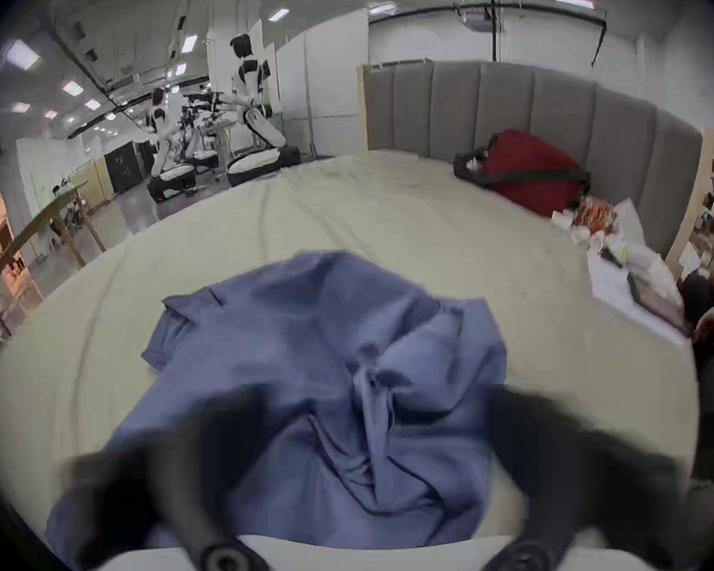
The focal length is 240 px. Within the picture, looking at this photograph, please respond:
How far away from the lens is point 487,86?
42.8cm

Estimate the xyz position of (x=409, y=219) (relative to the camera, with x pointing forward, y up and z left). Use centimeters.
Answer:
(38.4, 10.9, -8.7)

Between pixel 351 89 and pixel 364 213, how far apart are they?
245.2cm

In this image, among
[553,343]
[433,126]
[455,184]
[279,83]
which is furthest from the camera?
[279,83]

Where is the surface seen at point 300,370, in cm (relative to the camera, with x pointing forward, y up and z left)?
(14.2, -5.3, 3.5)

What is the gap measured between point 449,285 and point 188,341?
28.7 cm

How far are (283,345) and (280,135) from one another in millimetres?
2377

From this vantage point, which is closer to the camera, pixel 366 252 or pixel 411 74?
pixel 366 252

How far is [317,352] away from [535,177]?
0.532 m

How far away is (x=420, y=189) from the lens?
19.41 inches

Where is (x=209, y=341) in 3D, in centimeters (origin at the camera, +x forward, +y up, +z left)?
(19.9, -5.4, 14.0)

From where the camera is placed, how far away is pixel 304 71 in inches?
85.23

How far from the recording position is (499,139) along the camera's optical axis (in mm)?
441

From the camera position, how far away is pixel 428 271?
0.924 ft

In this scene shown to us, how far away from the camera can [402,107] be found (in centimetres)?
66.8

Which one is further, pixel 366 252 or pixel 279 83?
pixel 279 83

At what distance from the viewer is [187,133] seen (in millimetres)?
2962

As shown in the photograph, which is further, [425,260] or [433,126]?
[433,126]

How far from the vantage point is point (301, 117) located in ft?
8.746

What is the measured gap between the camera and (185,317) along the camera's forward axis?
226mm

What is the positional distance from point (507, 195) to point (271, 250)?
50.9 centimetres

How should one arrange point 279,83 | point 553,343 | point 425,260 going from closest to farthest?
point 553,343 < point 425,260 < point 279,83

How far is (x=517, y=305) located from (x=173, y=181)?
356.9 cm
